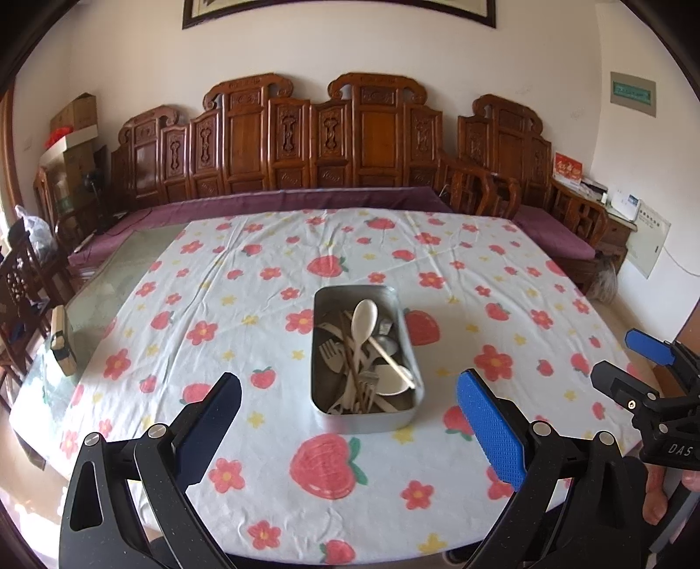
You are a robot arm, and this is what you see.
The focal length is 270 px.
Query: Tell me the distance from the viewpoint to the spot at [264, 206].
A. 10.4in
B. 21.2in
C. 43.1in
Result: C. 43.1in
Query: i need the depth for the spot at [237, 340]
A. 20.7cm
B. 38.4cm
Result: B. 38.4cm
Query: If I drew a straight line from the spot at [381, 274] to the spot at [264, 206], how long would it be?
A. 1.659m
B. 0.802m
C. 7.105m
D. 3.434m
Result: B. 0.802m
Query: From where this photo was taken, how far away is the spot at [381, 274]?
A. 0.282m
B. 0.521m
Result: B. 0.521m
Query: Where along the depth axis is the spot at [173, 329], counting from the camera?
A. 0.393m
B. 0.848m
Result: A. 0.393m
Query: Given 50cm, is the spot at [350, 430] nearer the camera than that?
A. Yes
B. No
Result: A. Yes
